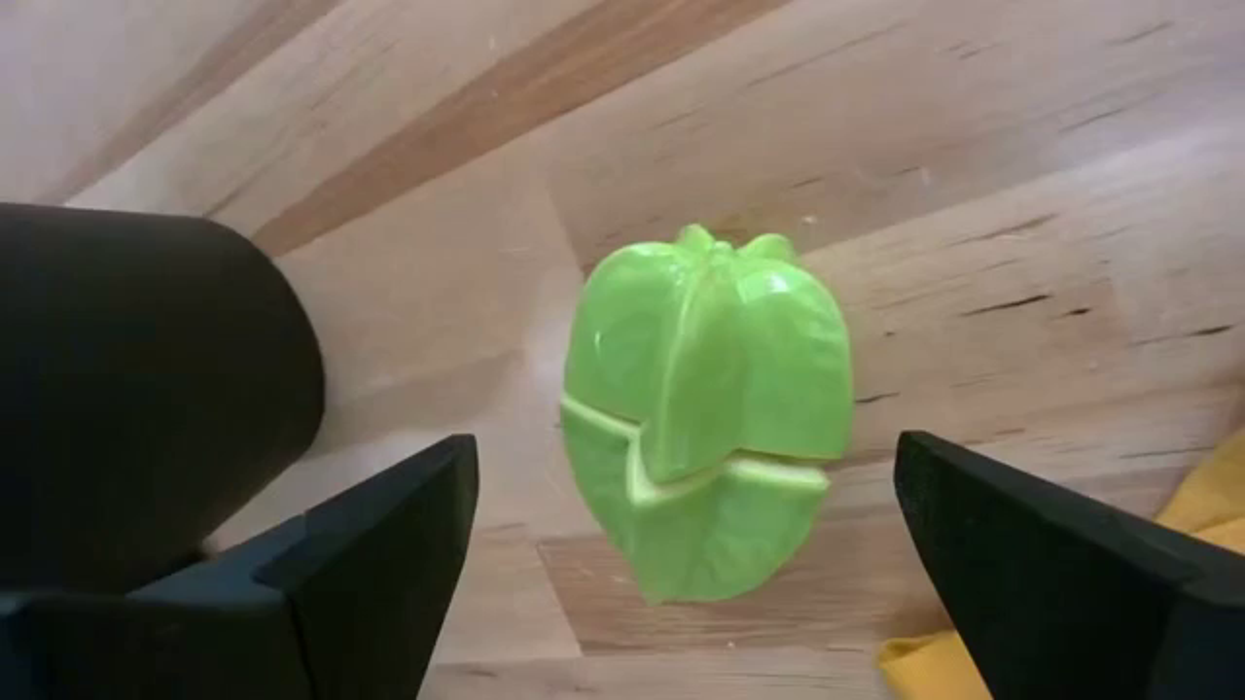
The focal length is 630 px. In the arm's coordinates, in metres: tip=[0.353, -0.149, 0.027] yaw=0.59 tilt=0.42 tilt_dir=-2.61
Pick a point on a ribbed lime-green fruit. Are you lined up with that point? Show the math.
Ribbed lime-green fruit: pixel (709, 438)
Spot straight below the gripper: (694, 458)
Gap right in the picture ≈ 0.003 m
Gap up in the picture ≈ 0.006 m
Picture right, in the arm's axes = (cos(yaw), sin(yaw)) = (cos(0.59), sin(0.59)) = (0.831, 0.556)
Picture up, in the arm's axes = (-sin(yaw), cos(yaw)) = (-0.556, 0.831)
Move = gap right * picture right + gap up * picture up = 0.003 * (0.831, 0.556) + 0.006 * (-0.556, 0.831) = (-0.001, 0.007) m
New position = tip + move = (0.353, -0.149) + (-0.001, 0.007) = (0.352, -0.142) m
Distance to move = sqrt((-0.001)^2 + 0.007^2) = 0.007 m
Lined up (within 0.02 m)? 0.007 < 0.02, so yes
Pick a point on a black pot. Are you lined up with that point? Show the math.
Black pot: pixel (137, 368)
Spot straight below the gripper: (694, 458)
Gap right in the picture ≈ -0.112 m
Gap up in the picture ≈ 0.007 m
Picture right, in the arm's axes = (cos(yaw), sin(yaw)) = (cos(0.59), sin(0.59)) = (0.831, 0.556)
Picture up, in the arm's axes = (-sin(yaw), cos(yaw)) = (-0.556, 0.831)
Move = gap right * picture right + gap up * picture up = -0.112 * (0.831, 0.556) + 0.007 * (-0.556, 0.831) = (-0.097, -0.056) m
New position = tip + move = (0.353, -0.149) + (-0.097, -0.056) = (0.256, -0.205) m
Distance to move = sqrt((-0.097)^2 + (-0.056)^2) = 0.112 m
Lined up (within 0.02 m)? 0.112 >= 0.02, so no
